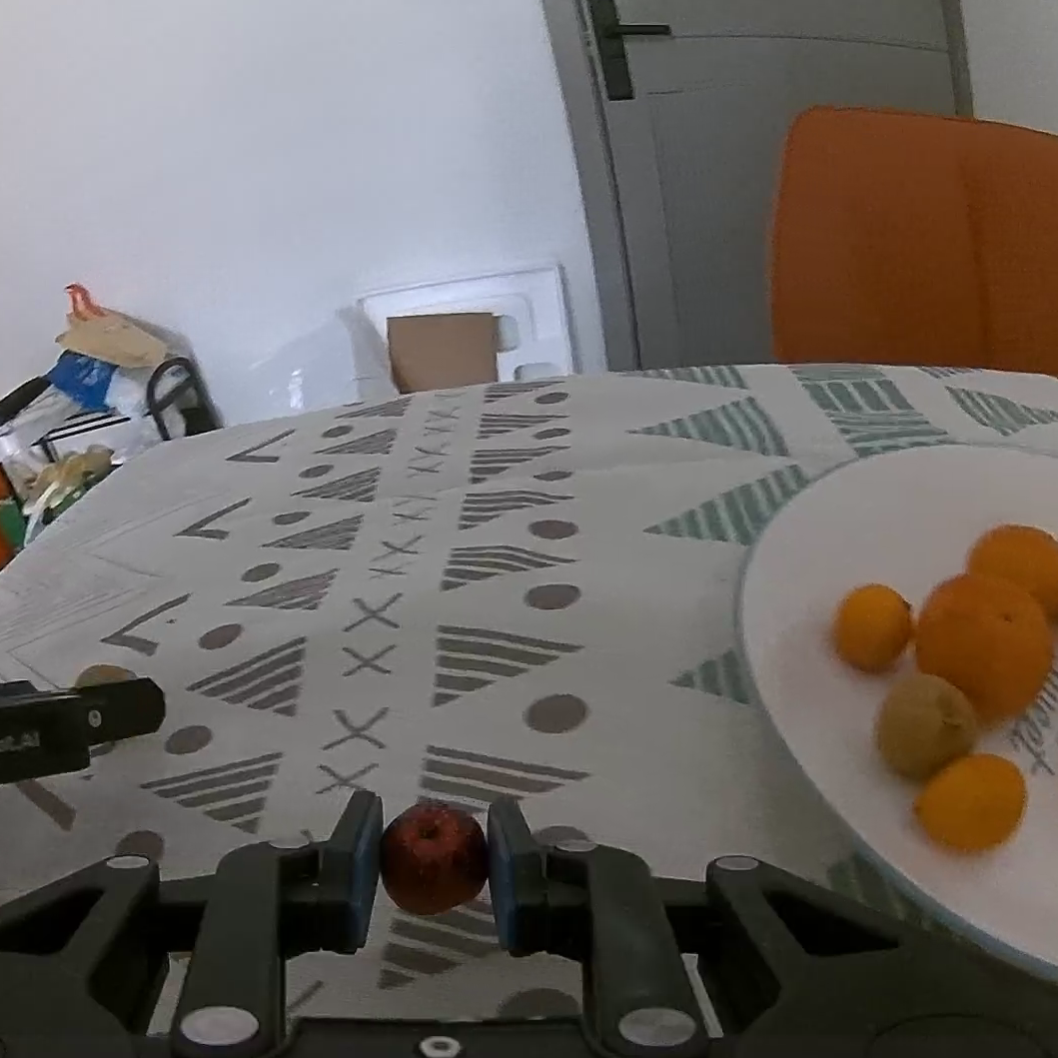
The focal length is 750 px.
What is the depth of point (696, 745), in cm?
19.9
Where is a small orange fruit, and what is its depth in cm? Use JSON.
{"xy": [870, 633], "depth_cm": 18.9}
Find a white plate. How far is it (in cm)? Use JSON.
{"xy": [898, 521], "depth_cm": 21.5}
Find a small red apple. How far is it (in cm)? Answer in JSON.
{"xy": [432, 849], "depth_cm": 11.7}
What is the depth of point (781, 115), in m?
1.120
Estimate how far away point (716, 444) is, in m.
0.321
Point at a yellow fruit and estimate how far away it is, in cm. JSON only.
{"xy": [970, 809], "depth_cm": 13.7}
